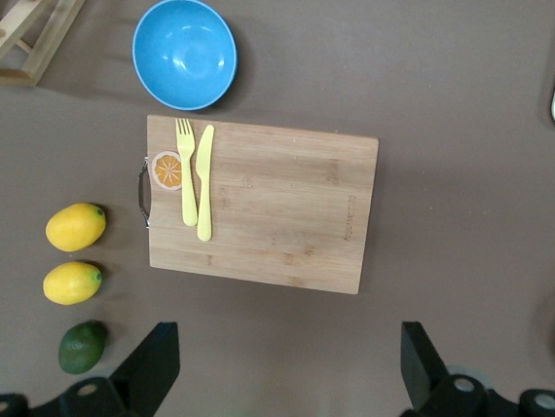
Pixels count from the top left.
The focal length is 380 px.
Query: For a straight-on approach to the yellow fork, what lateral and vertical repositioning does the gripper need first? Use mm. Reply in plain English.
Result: The end effector points straight at the yellow fork after shifting 174mm to the left and 52mm up.
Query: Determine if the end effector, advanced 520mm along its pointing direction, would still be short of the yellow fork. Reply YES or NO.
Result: NO
